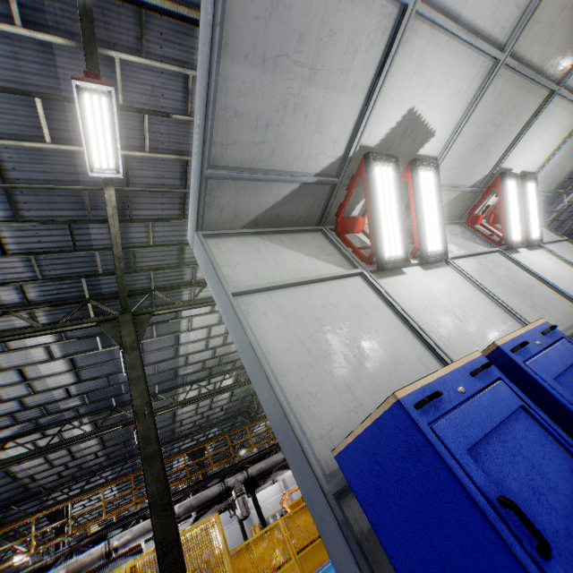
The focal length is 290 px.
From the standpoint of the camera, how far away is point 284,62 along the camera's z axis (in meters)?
2.73

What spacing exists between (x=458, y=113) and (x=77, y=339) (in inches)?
487

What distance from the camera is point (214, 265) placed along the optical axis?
10.3ft

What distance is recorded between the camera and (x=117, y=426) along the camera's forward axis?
13.4 meters

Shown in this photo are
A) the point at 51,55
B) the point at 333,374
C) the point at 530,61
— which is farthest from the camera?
the point at 51,55

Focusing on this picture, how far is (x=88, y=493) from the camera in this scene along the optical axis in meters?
10.7

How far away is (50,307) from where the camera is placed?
8648 mm

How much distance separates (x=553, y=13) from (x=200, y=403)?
20.5 meters

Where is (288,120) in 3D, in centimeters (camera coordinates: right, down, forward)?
(2, -183, 315)

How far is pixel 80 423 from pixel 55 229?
36.3 ft

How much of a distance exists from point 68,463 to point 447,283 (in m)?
20.8

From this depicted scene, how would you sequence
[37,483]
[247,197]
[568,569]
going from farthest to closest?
[37,483]
[247,197]
[568,569]

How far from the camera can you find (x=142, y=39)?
5680 millimetres

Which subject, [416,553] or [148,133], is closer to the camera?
[416,553]

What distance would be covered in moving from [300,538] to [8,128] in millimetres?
12684

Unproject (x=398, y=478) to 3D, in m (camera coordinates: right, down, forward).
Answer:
(0.55, 0.94, 1.40)

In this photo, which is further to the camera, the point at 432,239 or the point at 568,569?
the point at 432,239

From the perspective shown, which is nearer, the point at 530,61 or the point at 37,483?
the point at 530,61

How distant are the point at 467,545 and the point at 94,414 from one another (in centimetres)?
1652

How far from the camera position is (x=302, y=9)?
252 cm

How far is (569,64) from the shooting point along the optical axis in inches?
186

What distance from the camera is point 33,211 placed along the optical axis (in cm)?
689

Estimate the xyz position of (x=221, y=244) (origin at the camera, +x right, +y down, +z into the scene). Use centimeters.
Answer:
(-80, -51, 354)
